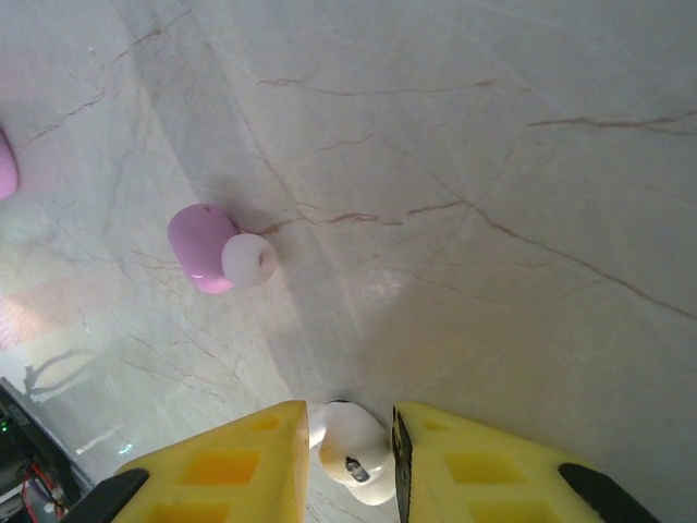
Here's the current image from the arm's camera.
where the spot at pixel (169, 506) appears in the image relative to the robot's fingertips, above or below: below
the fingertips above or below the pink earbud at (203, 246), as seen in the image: below
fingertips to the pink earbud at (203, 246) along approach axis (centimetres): 2.0
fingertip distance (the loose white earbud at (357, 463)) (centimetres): 0.8
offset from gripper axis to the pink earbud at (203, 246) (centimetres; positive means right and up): (-3.3, 3.3)
